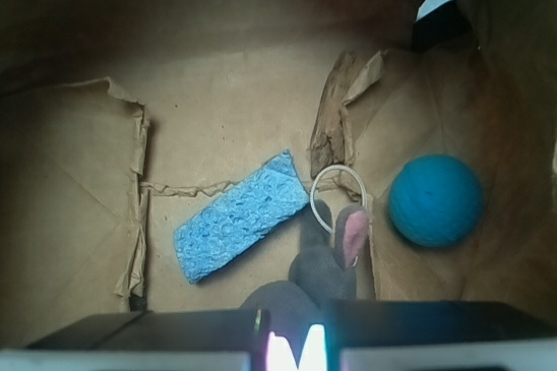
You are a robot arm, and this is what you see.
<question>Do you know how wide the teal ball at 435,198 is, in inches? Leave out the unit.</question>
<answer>1.6</answer>
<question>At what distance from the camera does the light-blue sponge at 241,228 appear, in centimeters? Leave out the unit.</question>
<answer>15.3</answer>
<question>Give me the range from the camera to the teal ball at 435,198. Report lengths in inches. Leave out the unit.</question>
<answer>5.5</answer>
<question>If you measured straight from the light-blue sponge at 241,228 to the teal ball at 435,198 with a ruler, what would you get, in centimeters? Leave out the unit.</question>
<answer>8.5</answer>
